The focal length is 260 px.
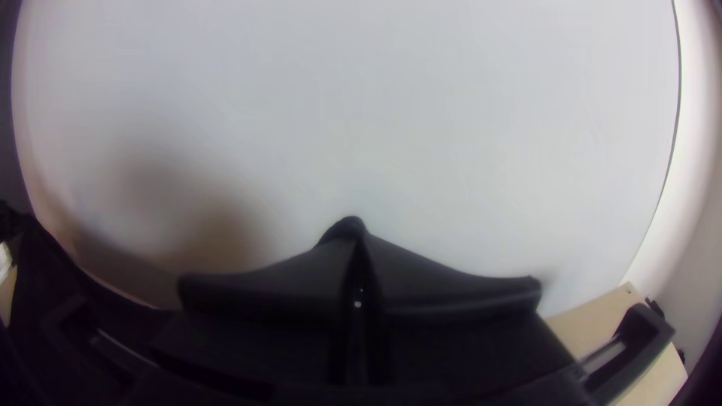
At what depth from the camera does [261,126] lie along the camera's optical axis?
0.198 meters

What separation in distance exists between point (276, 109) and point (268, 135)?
2.3 cm

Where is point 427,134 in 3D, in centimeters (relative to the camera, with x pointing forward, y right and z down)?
(20.4, 5.4, -3.0)

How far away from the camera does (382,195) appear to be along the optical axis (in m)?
0.218

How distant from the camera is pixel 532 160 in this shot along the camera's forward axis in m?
0.218

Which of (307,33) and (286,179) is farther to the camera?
(286,179)

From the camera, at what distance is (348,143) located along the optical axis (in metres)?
0.203

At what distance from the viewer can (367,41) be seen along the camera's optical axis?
0.179 metres

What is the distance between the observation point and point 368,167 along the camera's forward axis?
20.9 cm

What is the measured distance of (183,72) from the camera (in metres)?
0.179

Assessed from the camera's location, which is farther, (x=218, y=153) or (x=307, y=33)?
(x=218, y=153)

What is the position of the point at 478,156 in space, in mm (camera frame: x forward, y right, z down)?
(214, 104, -15)

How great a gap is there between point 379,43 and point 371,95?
0.135 feet

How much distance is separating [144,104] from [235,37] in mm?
119

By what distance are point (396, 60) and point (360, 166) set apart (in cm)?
8.9

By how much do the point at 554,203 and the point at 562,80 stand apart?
0.138 metres

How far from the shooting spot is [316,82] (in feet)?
0.612

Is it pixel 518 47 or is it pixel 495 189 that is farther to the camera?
pixel 495 189

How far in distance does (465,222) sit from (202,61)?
0.284m

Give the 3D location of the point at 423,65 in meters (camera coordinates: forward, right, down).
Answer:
(0.187, 0.049, -0.084)

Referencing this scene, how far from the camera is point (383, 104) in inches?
7.65
